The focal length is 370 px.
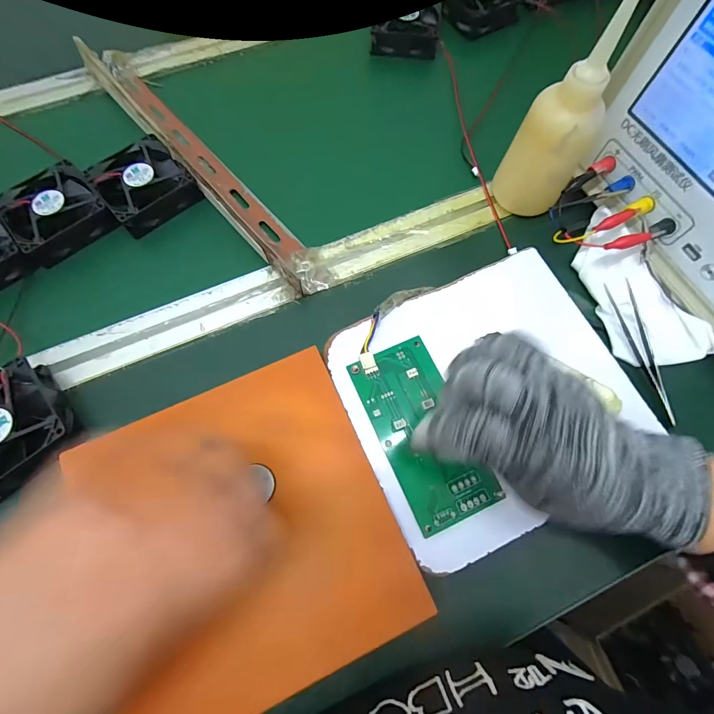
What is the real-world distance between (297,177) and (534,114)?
32.8 cm

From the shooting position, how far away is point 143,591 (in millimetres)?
146

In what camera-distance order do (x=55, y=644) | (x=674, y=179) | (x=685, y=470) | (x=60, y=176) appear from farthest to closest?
(x=60, y=176) → (x=674, y=179) → (x=685, y=470) → (x=55, y=644)

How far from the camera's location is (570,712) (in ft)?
0.575

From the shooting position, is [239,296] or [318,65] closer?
[239,296]

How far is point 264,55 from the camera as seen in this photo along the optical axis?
0.464m

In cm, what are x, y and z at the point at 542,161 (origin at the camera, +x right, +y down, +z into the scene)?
(15.7, -16.5, 31.1)

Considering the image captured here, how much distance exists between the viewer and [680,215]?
29.5 cm

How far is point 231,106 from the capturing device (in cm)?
46.5

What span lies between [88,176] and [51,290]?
115mm

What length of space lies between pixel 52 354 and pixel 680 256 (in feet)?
1.761

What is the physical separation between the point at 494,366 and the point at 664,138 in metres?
0.260

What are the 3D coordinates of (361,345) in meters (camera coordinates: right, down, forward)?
(0.004, -0.009, 0.297)

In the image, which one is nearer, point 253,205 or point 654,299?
point 654,299

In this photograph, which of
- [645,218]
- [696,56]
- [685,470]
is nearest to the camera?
[685,470]

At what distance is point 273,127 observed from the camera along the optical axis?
49.5 centimetres

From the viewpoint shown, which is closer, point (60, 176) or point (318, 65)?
point (60, 176)

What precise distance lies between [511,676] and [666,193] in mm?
359

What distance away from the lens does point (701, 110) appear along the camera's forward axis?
0.258 meters

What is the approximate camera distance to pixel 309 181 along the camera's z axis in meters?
0.533

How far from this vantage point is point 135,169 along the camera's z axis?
0.353 metres

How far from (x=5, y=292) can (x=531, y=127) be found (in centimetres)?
47.6

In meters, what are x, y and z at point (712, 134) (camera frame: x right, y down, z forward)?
(0.248, -0.156, 0.258)
